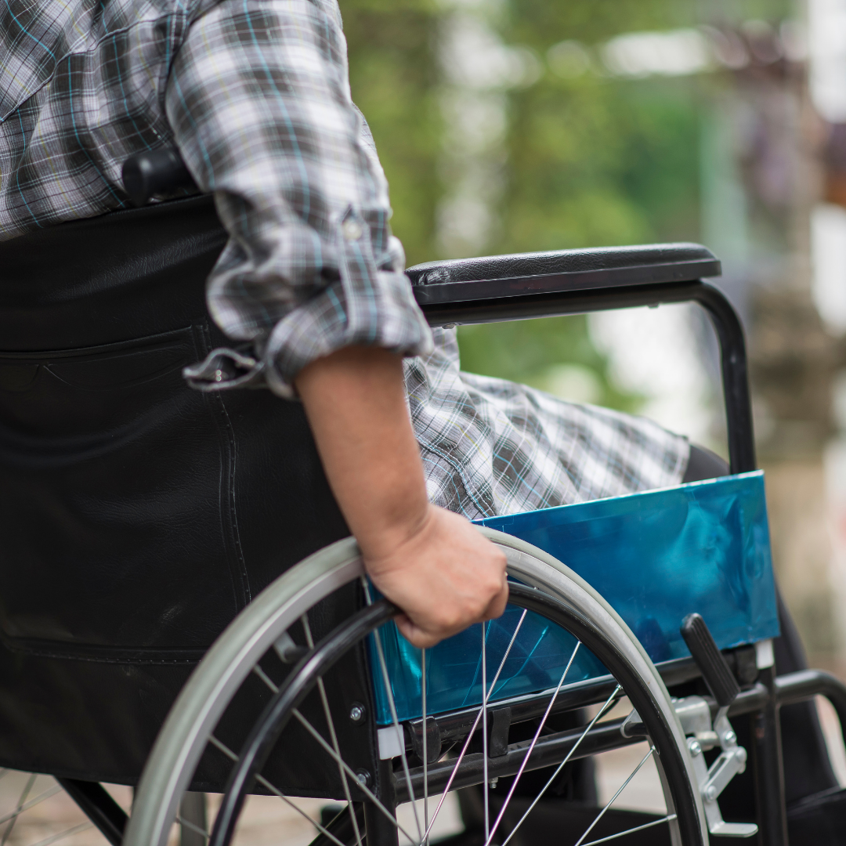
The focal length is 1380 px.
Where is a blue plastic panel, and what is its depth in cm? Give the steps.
Location: (627, 573)
Opposite edges: (377, 691), (767, 522)
Apparent size = √((767 − 377)² + (691 − 522)²) = 425 px
True size ≈ 39.0 cm
Depth = focal length × true size ÷ apparent size = 1380 × 39.0 ÷ 425 = 126.6 cm
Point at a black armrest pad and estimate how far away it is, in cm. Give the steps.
Location: (558, 272)
Opposite edges: (411, 282), (718, 262)
Apparent size = √((718 − 411)² + (282 − 262)²) = 308 px
True size ≈ 26.6 cm
Depth = focal length × true size ÷ apparent size = 1380 × 26.6 ÷ 308 = 119.2 cm
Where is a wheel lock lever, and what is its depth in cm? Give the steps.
Location: (712, 729)
Opposite edges: (697, 614), (726, 836)
Apparent size = √((726 − 697)² + (836 − 614)²) = 224 px
True size ≈ 21.0 cm
Depth = focal length × true size ÷ apparent size = 1380 × 21.0 ÷ 224 = 129.4 cm
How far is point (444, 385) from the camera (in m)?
1.254
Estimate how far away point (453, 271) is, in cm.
115.1
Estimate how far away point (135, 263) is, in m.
1.080
